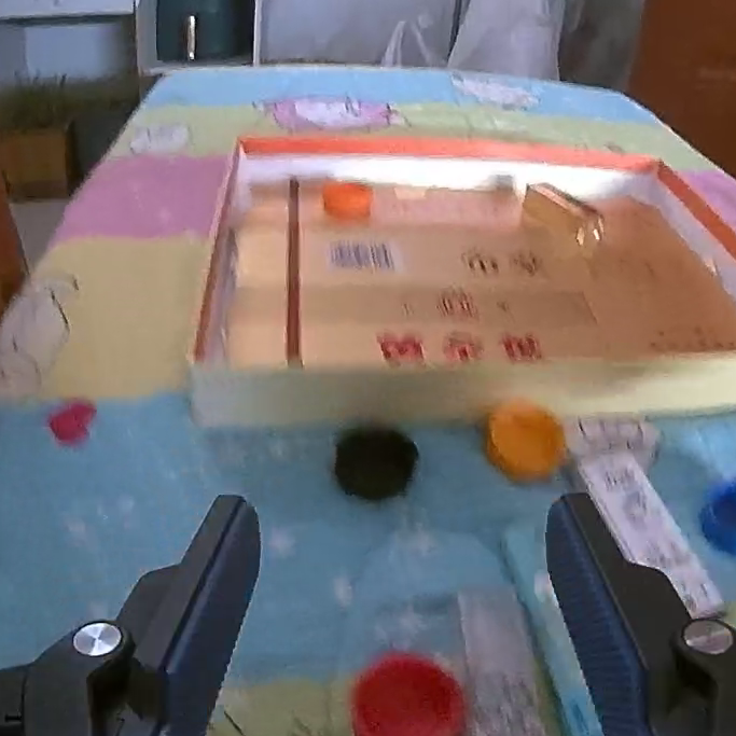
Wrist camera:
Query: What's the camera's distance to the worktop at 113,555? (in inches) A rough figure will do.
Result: approx. 8 in
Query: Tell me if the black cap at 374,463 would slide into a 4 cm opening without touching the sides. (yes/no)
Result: yes
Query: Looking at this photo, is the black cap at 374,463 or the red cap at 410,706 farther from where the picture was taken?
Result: the black cap
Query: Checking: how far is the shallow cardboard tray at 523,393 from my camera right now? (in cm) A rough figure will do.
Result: approx. 26 cm
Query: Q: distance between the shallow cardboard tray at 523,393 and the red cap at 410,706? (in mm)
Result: approx. 131 mm
